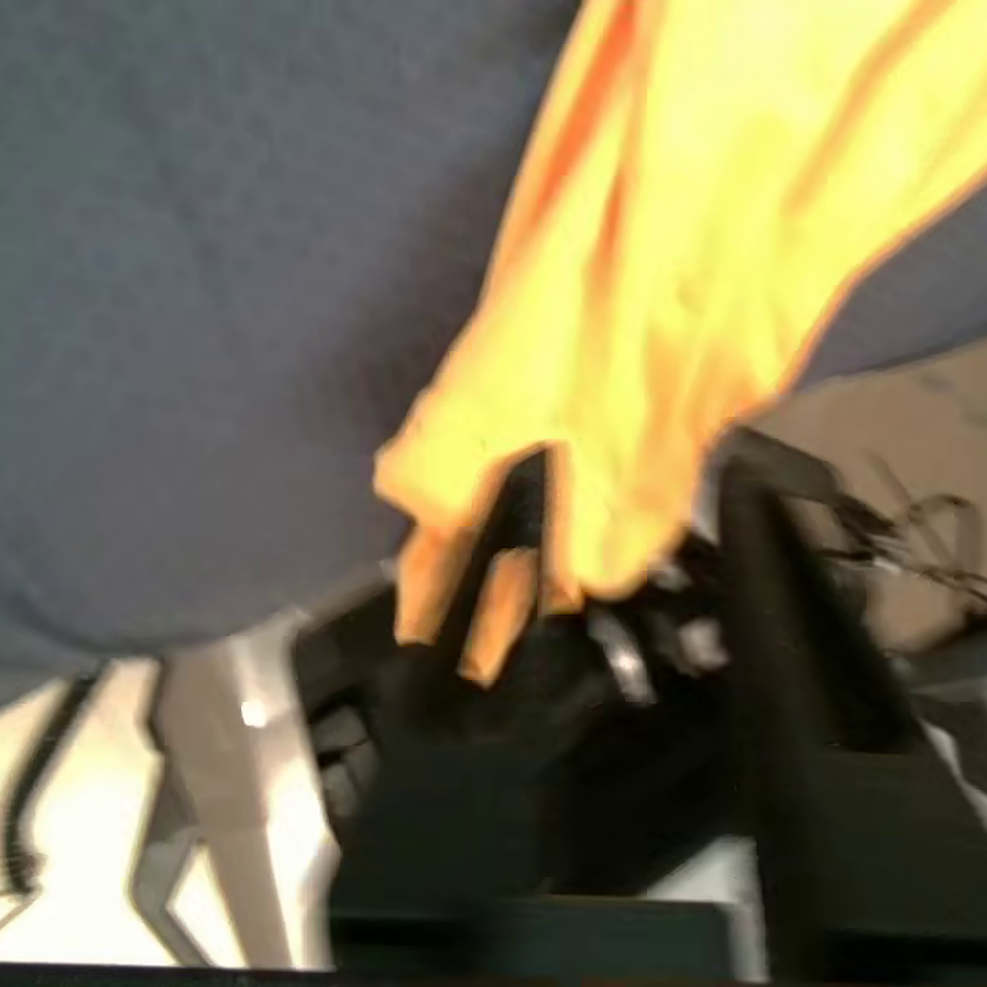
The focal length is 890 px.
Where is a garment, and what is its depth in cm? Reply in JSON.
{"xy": [769, 132], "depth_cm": 19.4}
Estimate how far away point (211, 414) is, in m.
0.209
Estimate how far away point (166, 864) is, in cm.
56.5
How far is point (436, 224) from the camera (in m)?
0.211
